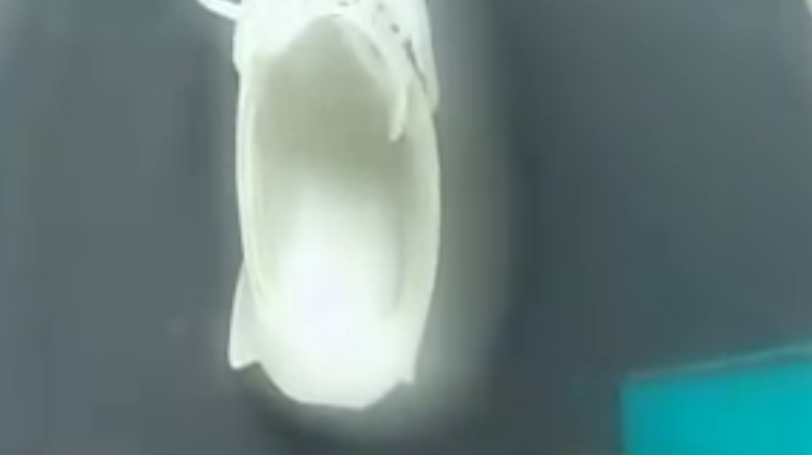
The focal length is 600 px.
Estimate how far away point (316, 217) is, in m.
0.23
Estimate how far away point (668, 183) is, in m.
0.34
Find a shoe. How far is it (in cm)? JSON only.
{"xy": [327, 24], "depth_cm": 20.2}
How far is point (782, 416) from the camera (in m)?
0.18
